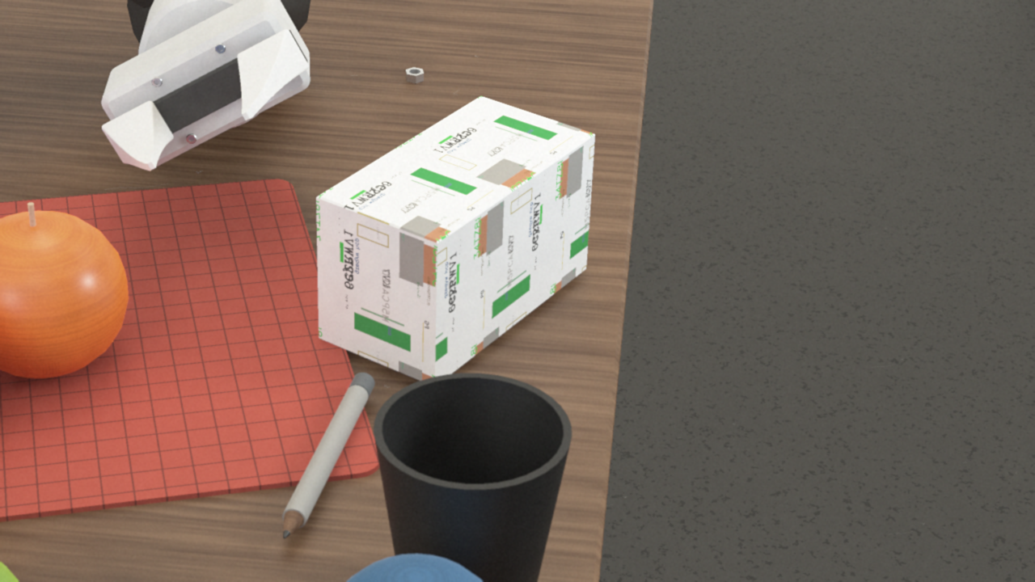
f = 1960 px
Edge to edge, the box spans 9.5 cm.
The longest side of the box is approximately 14.8 cm.
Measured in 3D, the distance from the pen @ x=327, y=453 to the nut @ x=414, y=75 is 36.8 cm.
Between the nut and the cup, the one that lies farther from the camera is the nut.
